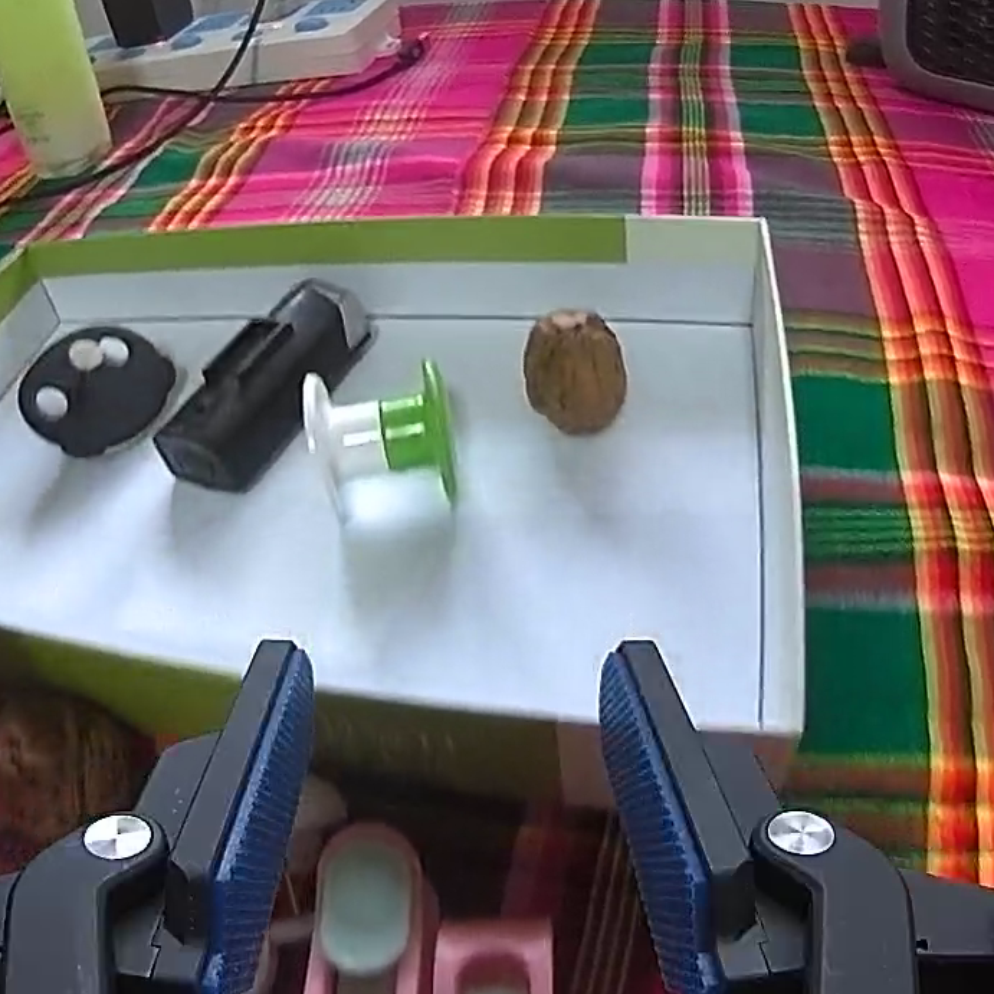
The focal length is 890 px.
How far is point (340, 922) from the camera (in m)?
0.123
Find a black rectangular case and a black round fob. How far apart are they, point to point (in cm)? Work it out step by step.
Black rectangular case: pixel (262, 387), depth ≈ 22.1 cm
Black round fob: pixel (97, 394), depth ≈ 23.8 cm
Gap across the image ≈ 5.2 cm
Depth gap = 23.8 - 22.1 = 1.7 cm
Distance = √(gap across the image² + depth gap²) = √(5.2² + 1.7²) = 5.5 cm
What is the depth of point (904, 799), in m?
0.139
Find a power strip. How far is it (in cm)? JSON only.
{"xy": [271, 43], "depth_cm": 43.5}
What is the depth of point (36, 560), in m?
0.215
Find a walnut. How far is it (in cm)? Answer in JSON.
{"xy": [574, 373], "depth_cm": 20.2}
